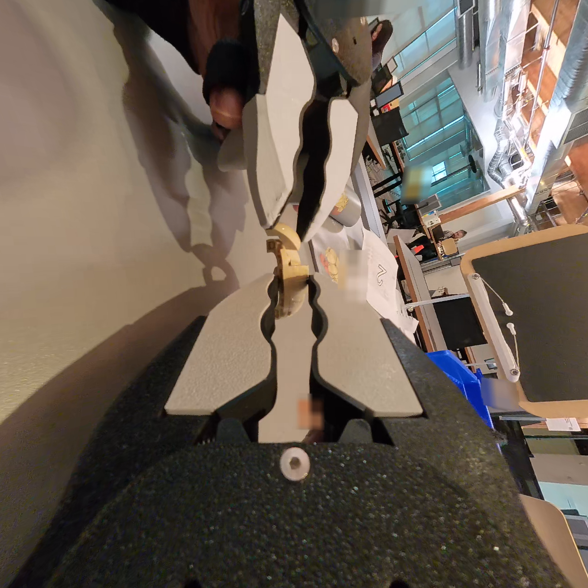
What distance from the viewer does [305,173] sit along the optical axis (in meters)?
0.149

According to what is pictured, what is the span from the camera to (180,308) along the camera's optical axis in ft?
0.470

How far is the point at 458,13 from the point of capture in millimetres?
4912

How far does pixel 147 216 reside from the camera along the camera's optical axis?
14.4cm

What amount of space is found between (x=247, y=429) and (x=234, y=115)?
0.573 ft

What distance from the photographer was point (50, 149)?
115 millimetres

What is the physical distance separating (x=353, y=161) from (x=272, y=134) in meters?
0.068

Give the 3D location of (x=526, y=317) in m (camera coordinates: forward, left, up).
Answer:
(0.465, -0.438, -0.044)

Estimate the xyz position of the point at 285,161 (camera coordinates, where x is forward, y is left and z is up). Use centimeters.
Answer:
(11.7, 0.4, 6.3)

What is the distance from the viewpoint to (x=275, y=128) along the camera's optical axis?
0.112 m

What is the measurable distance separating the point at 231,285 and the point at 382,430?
14.3cm

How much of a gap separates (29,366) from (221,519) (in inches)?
3.82

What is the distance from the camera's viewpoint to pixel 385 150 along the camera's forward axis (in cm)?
468.1

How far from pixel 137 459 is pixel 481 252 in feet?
2.184

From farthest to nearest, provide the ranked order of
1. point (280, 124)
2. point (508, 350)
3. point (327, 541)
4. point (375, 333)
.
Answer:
point (508, 350)
point (280, 124)
point (375, 333)
point (327, 541)

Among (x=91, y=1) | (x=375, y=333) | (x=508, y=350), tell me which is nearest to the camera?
(x=375, y=333)

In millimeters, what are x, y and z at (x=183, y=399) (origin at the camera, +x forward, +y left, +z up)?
(65, 29, -28)

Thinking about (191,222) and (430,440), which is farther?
(191,222)

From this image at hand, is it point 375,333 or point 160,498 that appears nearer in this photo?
point 160,498

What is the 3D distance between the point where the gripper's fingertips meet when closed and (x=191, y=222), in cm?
8.4

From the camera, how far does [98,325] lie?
4.32 inches

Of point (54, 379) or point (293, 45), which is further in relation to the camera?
point (293, 45)

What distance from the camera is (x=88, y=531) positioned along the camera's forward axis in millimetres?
41

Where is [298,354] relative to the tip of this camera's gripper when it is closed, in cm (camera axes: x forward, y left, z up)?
(7.6, -0.4, -6.3)

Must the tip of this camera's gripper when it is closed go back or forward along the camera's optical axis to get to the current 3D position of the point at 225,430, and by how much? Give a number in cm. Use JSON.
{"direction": "back", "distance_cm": 8.6}

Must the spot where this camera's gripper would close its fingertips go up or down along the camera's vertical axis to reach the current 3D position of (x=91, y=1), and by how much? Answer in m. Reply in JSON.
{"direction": "up", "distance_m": 0.176}

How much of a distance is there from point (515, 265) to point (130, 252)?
0.651 metres
